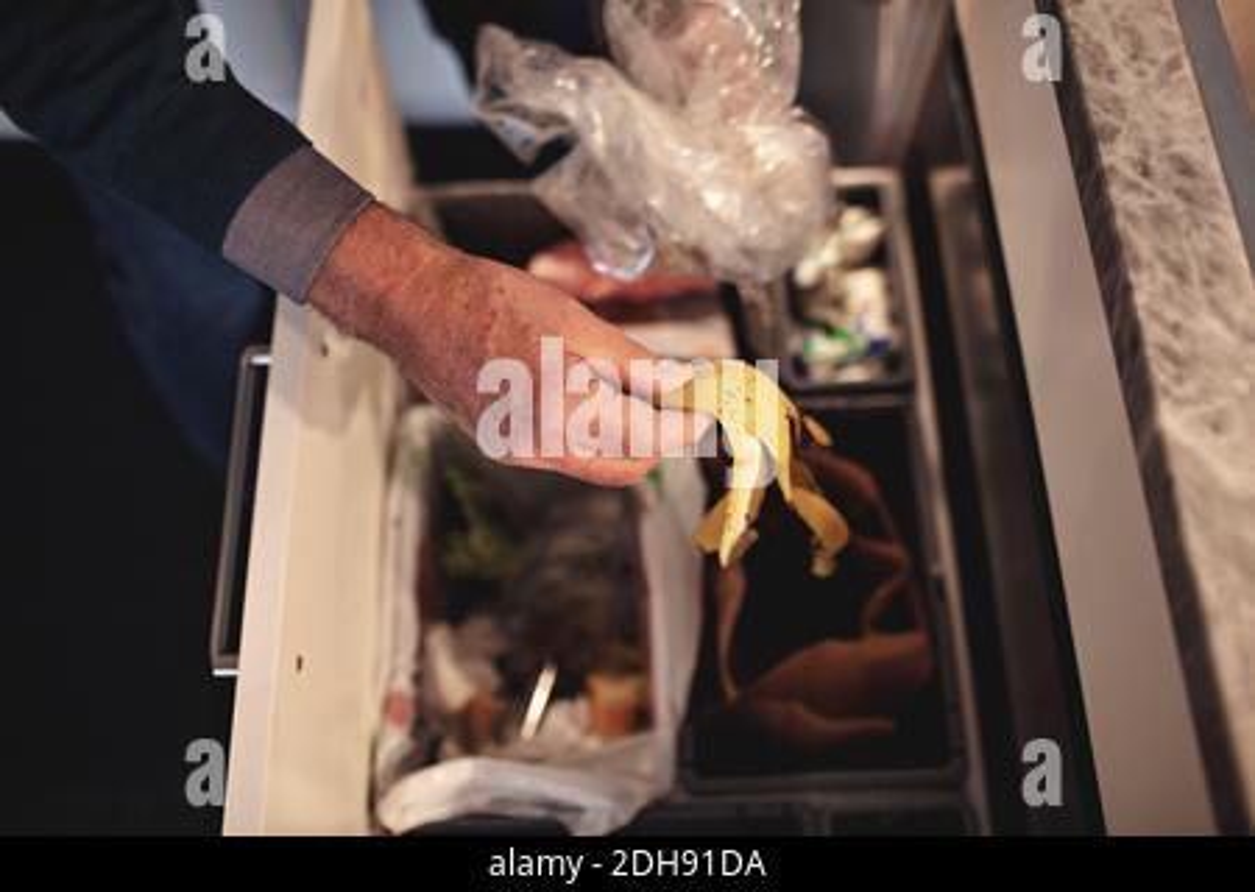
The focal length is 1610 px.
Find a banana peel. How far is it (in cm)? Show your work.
Pixel: (751, 452)
Endpoints: (715, 363), (818, 575)
Size in the image = √((818 − 715)² + (575 − 363)²) = 236 px
Real size ≈ 12.3 cm
Distance = focal length × real size / size in the image = 1610 × 12.3 / 236 = 83.9 cm
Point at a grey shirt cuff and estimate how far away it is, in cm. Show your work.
Pixel: (294, 221)
Endpoints: (252, 274), (336, 168)
Size in the image = √((336 − 252)² + (274 − 168)²) = 135 px
Real size ≈ 7.2 cm
Distance = focal length × real size / size in the image = 1610 × 7.2 / 135 = 85.9 cm
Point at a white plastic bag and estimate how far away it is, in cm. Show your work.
Pixel: (570, 770)
Endpoints: (464, 815), (670, 464)
Size in the image = √((670 − 464)² + (815 − 464)²) = 407 px
Real size ≈ 27.2 cm
Distance = focal length × real size / size in the image = 1610 × 27.2 / 407 = 107.6 cm
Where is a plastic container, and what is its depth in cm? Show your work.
Pixel: (885, 260)
Endpoints: (799, 394), (899, 179)
Size in the image = √((899 − 799)² + (394 − 179)²) = 237 px
Real size ≈ 18.1 cm
Distance = focal length × real size / size in the image = 1610 × 18.1 / 237 = 123.0 cm
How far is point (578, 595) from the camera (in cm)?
121.0
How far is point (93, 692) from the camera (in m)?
1.329
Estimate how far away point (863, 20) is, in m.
1.228
